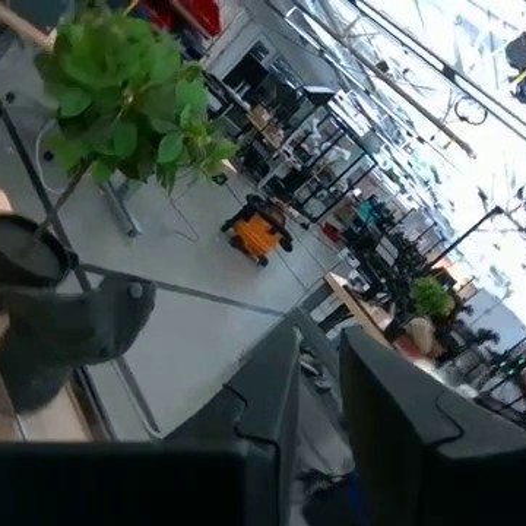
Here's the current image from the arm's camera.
### How far away along the pointing direction is the plant near column 129, row 88 from the gripper fingertips (cm)? No need to be exact.
Approx. 41 cm

### Would the jaws have to travel up or down in the wrist-cam image to be aimed directly at the plant near column 129, row 88?
Up

### What distance along the pointing axis separates the jaws from the hat near column 63, row 329 (cm)? No need to be exact.
Approx. 32 cm

